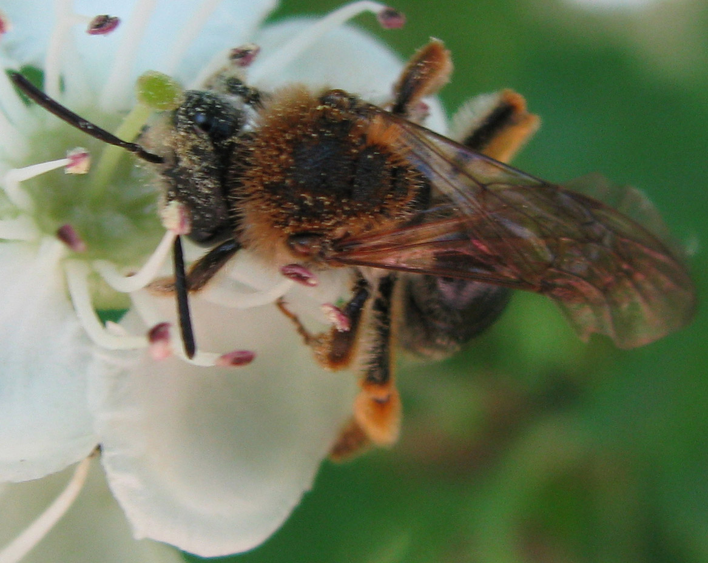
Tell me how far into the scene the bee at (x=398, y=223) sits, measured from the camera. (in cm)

about 2.4 centimeters

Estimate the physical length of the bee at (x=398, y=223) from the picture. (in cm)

about 1.1 centimeters

